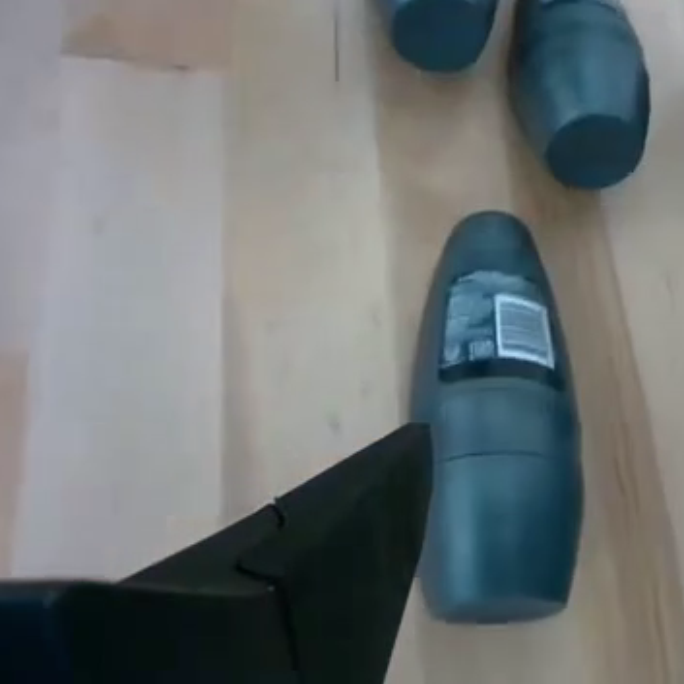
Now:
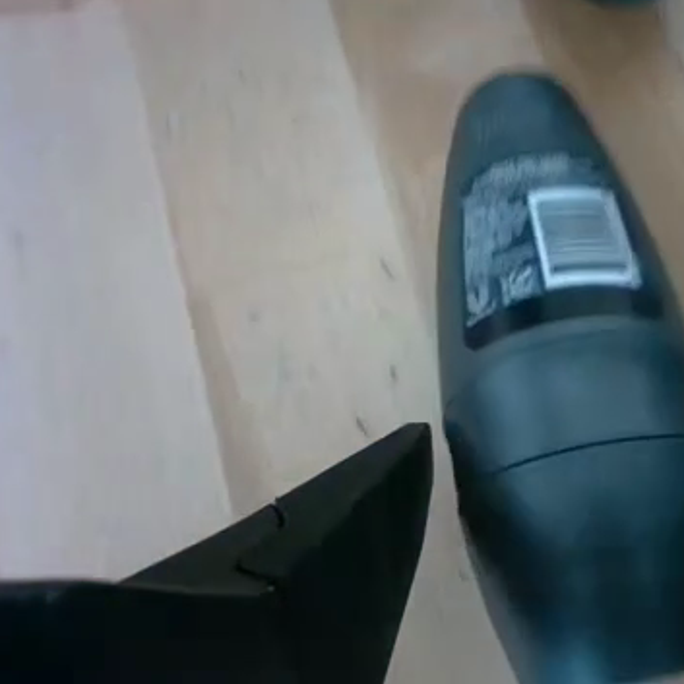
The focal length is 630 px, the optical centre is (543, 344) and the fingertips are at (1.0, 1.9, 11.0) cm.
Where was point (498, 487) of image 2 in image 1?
[442, 471]
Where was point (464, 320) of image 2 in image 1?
[439, 363]
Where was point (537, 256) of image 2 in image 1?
[495, 335]
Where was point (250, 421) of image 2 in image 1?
[253, 404]
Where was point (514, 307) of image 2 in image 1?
[476, 362]
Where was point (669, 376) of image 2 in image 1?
[561, 424]
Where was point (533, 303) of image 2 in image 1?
[488, 363]
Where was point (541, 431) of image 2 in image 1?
[474, 440]
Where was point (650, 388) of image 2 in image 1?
[547, 428]
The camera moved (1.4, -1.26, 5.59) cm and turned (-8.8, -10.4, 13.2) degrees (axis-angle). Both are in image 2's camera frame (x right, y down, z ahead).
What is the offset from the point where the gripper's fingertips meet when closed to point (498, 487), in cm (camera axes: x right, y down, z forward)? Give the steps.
Same point in image 1: (442, 471)
Lens distortion: small
With the camera's turn undone = (442, 471) rotated by (8.8, 10.4, -13.2) degrees = (577, 379)
Disparity in y = 379 − 487 = -108 px
Pixels from centre = 379 − 344 = 35 px
Depth = (focal length × move down − pixels from centre × move ahead) / disparity = (630 × (-1.26) − 35 × 5.59) / (-108) = (-793.8 − 195.65) / (-108) = -989.45 / (-108) = 9.2 cm
Right of the camera = (x − centre x) × depth / focal length = (498 − 543) × 9.2 / 630 = -0.7 cm
Down from the camera = (y − centre y) × depth / focal length = (487 − 344) × 9.2 / 630 = 2.1 cm
Offset = (right, down, depth) − fingertips = (-0.7, 2.1, 9.2) − (1.0, 1.9, 11.0) = (-1.7, 0.2, -1.8) cm
Between the fingers? yes
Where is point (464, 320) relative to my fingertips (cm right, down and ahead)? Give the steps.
Same point in image 1: (439, 363)
Lens distortion: small
With the camera's turn undone = (439, 363) rotated by (8.8, 10.4, -13.2) degrees = (549, 277)
Disparity in x = 549 − 464 = 85 px
Pixels from centre = 549 − 543 = 6 px
Depth = (focal length × move right − pixels from centre × move ahead) / disparity = (630 × 1.4 − 6 × 5.59) / 85 = (882 − 33.54) / 85 = 848.46 / 85 = 10.0 cm
Right of the camera = (x − centre x) × depth / focal length = (464 − 543) × 10.0 / 630 = -1.3 cm
Down from the camera = (y − centre y) × depth / focal length = (320 − 344) × 10.0 / 630 = -0.4 cm
Offset = (right, down, depth) − fingertips = (-1.3, -0.4, 10.0) − (1.0, 1.9, 11.0) = (-2.3, -2.3, -1.0) cm
Between the fingers? no
